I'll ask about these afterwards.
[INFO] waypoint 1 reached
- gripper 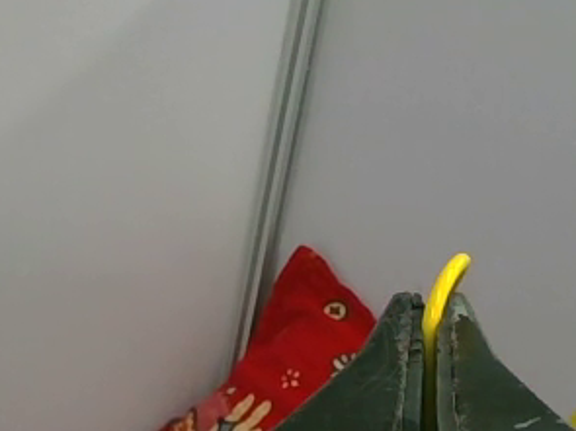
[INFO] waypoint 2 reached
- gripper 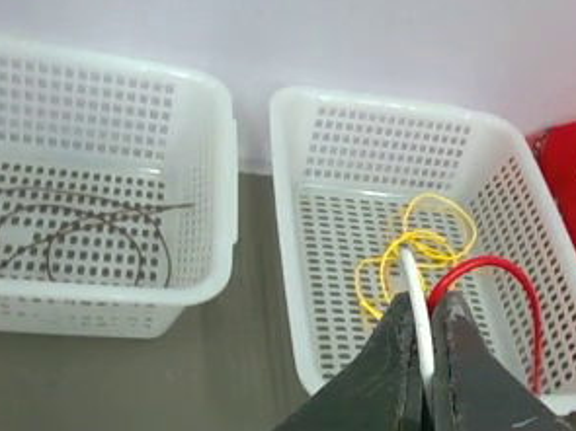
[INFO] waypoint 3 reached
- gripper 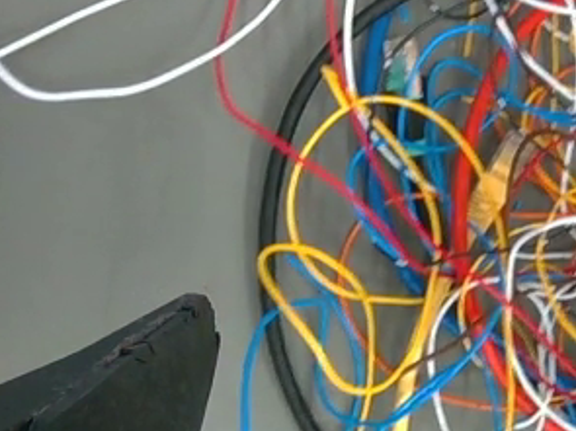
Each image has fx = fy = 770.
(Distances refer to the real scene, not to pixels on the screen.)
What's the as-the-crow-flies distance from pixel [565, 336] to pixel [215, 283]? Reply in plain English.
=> It's about 14.6 centimeters.
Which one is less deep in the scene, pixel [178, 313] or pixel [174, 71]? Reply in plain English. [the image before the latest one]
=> Should be pixel [178, 313].
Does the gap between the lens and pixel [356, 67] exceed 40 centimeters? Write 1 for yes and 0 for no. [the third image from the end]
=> 1
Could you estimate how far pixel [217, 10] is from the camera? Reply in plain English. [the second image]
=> 70.1 centimeters from the camera.
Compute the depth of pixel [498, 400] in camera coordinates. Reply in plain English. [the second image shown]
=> The camera is 8.8 centimeters from pixel [498, 400].
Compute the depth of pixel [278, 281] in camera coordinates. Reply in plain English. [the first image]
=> Roughly 98.2 centimeters.
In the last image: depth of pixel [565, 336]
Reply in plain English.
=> Depth: 30.6 centimeters.
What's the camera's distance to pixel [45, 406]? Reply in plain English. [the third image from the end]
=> 83.7 centimeters, roughly.
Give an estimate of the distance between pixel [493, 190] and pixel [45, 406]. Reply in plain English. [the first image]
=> 51.9 centimeters
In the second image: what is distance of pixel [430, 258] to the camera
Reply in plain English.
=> Somewhere near 74.9 centimeters.
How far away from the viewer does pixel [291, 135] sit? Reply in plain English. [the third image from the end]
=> Pixel [291, 135] sits about 96.1 centimeters away.
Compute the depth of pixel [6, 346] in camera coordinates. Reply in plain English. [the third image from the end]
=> 77.6 centimeters.
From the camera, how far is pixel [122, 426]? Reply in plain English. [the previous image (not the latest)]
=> Estimated at 58.4 centimeters.
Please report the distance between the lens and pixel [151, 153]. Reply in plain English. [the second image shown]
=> That's 75.4 centimeters.
